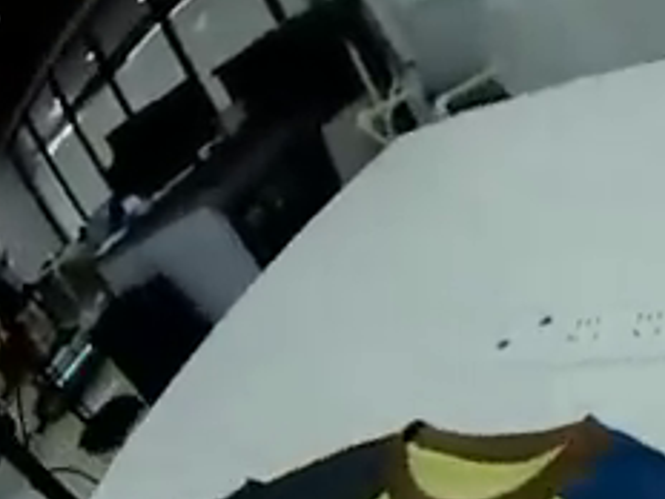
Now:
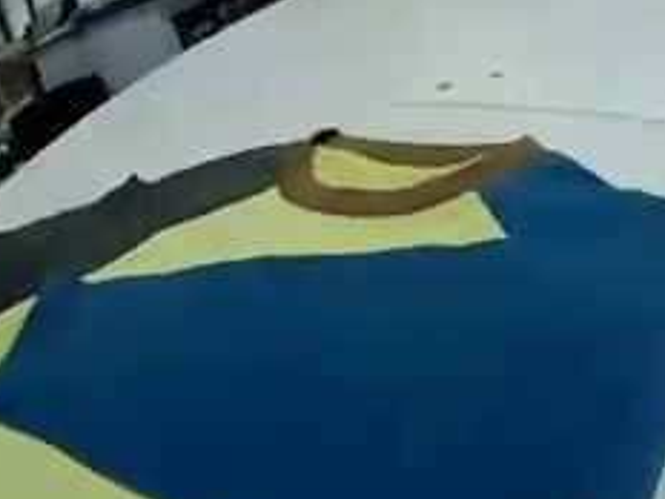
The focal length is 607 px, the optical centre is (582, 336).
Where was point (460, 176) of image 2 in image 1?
[542, 478]
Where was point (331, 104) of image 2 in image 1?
[404, 376]
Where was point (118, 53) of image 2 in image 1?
[177, 251]
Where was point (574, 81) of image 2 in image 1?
[617, 312]
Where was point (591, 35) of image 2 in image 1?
[621, 234]
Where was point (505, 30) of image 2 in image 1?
[541, 242]
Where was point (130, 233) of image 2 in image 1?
out of view
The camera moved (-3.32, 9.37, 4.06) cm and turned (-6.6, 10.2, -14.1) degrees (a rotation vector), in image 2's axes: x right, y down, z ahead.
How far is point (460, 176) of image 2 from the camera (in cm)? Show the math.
In image 1: (542, 478)
Lens distortion: too large to triangulate
Depth ~ 26.1 cm
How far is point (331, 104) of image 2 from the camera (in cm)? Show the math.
In image 1: (404, 376)
Lens distortion: too large to triangulate
Depth ~ 35.7 cm
